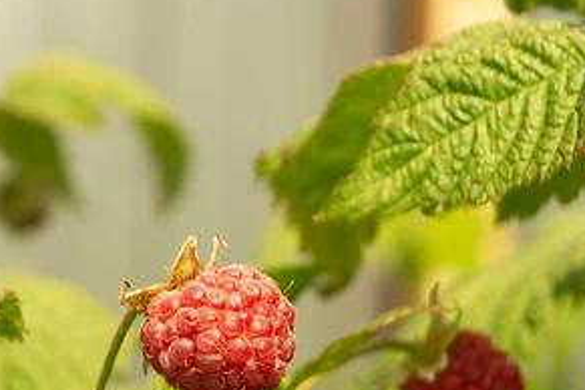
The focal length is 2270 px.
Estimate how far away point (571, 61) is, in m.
0.30
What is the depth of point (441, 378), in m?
0.33
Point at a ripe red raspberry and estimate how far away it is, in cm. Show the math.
Pixel: (222, 336)
Opposite edges: (141, 342), (294, 330)
Apparent span = √((294 - 141)² + (342 - 330)²) = 153 px
Real span ≈ 1.8 cm
Distance from the camera = focal length · real span / apparent span = 2270 · 1.8 / 153 = 26.7 cm
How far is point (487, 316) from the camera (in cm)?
40.4
